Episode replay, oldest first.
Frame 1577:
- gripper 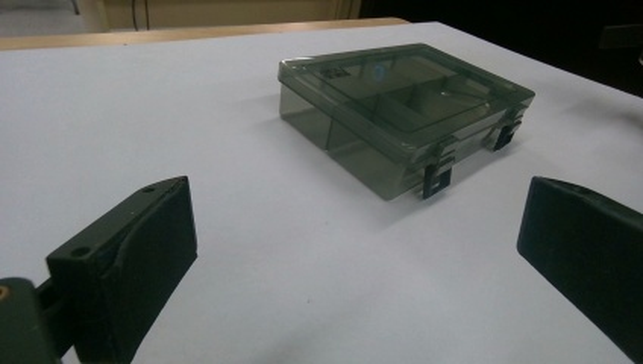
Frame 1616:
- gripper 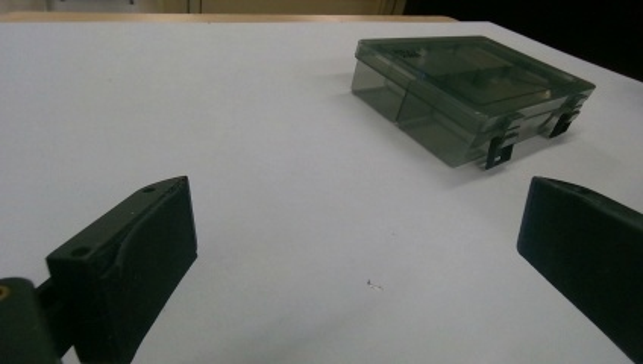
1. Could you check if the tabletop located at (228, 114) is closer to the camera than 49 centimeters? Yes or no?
yes
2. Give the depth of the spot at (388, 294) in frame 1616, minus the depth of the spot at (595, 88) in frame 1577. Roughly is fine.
-34 centimeters
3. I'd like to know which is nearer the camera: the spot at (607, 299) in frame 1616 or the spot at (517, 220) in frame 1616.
the spot at (607, 299) in frame 1616
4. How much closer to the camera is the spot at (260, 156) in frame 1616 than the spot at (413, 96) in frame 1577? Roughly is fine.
7 centimeters
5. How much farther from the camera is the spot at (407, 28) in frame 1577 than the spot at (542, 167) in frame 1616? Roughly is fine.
34 centimeters
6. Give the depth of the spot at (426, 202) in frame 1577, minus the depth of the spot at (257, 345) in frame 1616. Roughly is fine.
10 centimeters
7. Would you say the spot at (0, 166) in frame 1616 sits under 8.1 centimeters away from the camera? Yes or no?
no
